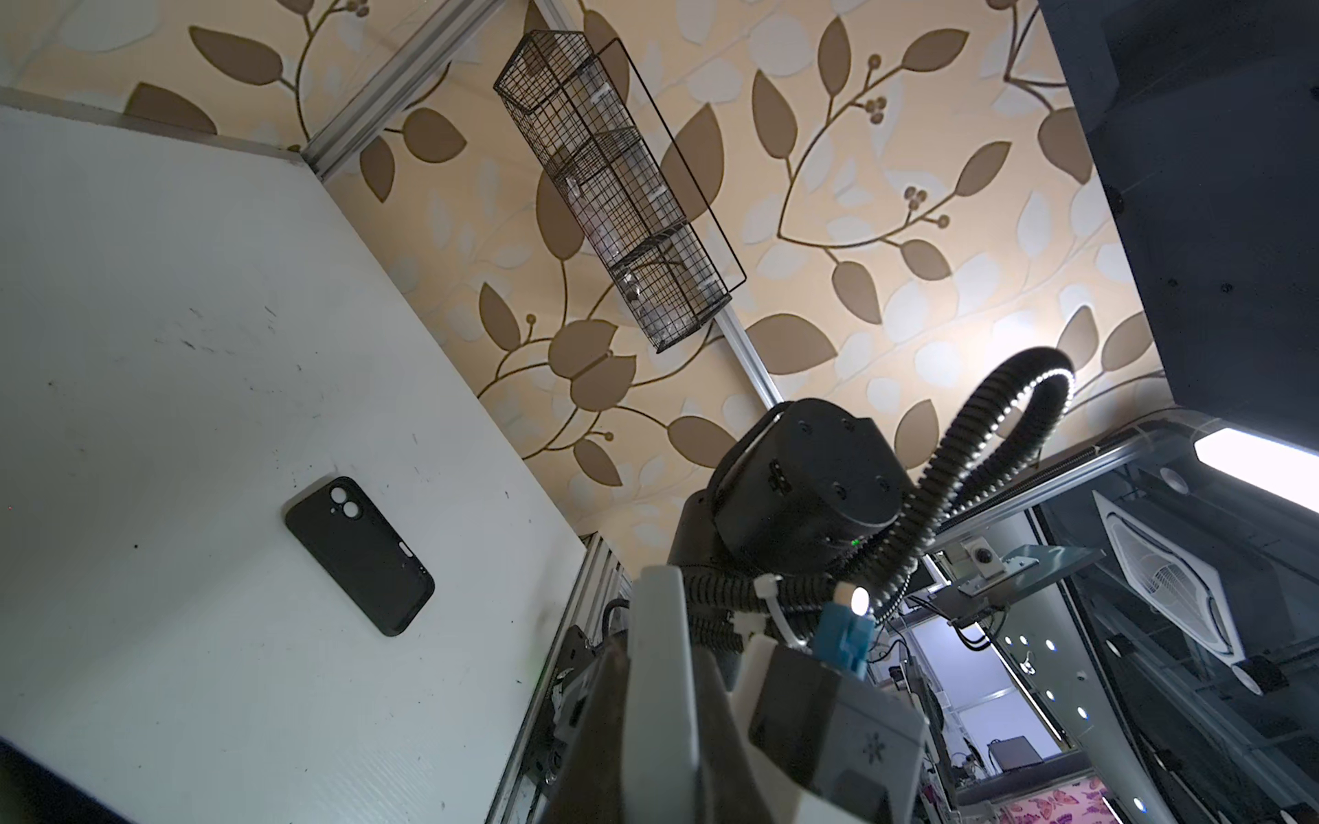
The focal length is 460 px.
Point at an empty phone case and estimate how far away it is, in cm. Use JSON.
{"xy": [359, 555], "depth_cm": 45.0}
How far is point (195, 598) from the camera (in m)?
0.333
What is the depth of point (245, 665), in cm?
34.0
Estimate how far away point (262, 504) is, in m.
0.402
